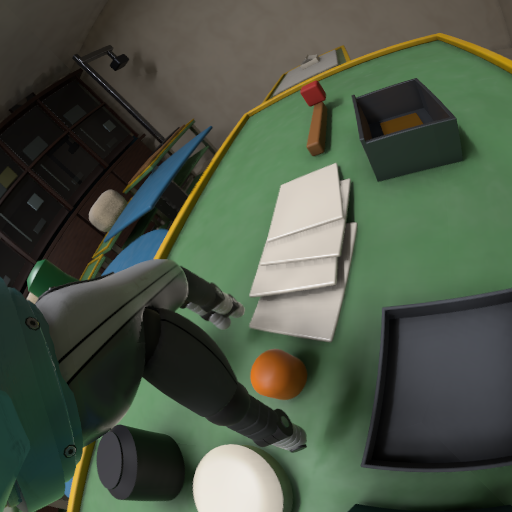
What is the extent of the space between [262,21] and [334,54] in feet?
6.26

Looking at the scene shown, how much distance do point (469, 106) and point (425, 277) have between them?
0.27 meters

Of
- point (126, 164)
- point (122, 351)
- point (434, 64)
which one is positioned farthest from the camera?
point (126, 164)

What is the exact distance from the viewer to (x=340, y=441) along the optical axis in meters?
0.12

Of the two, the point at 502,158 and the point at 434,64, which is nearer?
the point at 502,158

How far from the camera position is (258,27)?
218.4cm

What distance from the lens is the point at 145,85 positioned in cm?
315.8

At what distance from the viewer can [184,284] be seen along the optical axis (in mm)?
119

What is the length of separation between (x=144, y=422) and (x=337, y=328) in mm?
254

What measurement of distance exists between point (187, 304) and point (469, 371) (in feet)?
0.66

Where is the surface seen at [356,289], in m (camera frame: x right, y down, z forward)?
(0.080, 0.027, 0.183)

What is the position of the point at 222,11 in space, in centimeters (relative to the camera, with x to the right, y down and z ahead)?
(-43.4, -316.8, 203.3)

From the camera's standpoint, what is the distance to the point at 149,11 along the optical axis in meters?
2.02

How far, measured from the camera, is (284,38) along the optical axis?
2257 mm

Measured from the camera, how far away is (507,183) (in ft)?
0.42

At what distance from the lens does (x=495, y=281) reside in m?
0.11

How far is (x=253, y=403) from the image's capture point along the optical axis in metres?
0.10

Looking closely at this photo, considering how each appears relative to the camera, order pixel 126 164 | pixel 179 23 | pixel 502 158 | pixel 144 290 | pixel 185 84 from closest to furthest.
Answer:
pixel 144 290 → pixel 502 158 → pixel 179 23 → pixel 185 84 → pixel 126 164

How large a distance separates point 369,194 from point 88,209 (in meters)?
3.73

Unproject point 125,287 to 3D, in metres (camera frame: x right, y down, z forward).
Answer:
(-0.045, 0.011, 0.077)

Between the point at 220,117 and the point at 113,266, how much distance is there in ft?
11.26

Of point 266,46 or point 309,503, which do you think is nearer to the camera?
point 309,503

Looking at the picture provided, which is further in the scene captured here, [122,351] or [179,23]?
[179,23]
